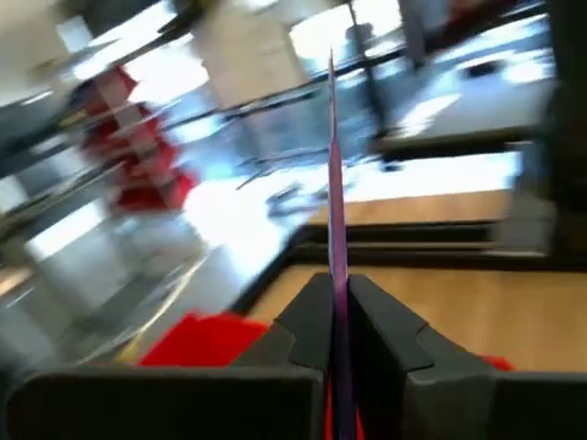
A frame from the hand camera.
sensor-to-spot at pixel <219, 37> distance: 11 feet.
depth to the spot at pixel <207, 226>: 12 feet.
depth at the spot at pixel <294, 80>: 10 feet.
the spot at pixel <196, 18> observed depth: 11 feet.
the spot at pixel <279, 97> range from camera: 11 feet.
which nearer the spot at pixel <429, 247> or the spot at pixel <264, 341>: The spot at pixel <264, 341>.
